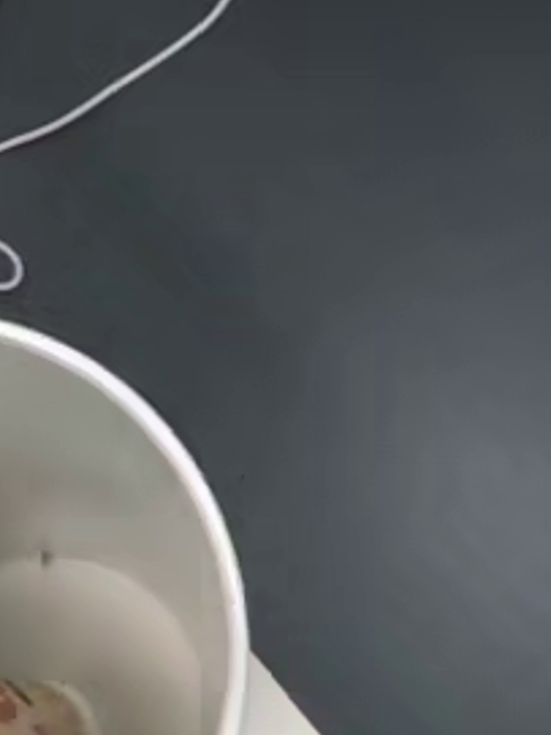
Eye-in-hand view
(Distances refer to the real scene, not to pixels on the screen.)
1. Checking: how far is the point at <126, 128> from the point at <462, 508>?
2.3 feet
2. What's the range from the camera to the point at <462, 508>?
4.3 feet
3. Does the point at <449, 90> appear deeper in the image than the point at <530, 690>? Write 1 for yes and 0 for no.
1
